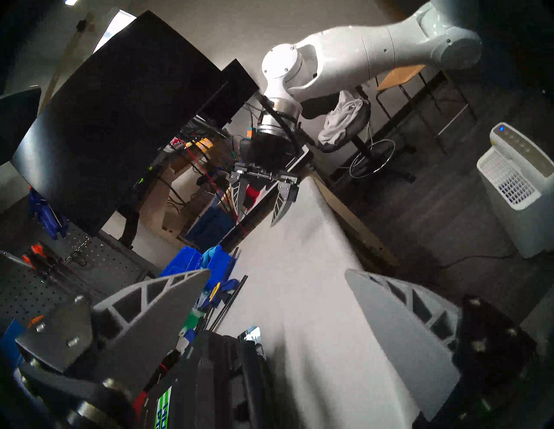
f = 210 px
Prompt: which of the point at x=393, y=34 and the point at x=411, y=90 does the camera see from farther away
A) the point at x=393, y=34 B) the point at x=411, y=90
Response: B

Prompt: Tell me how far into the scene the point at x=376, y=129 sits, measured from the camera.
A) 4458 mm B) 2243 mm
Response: B

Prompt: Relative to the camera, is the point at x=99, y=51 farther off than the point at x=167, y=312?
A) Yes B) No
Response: A

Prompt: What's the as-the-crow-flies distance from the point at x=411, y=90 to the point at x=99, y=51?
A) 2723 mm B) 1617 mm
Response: A

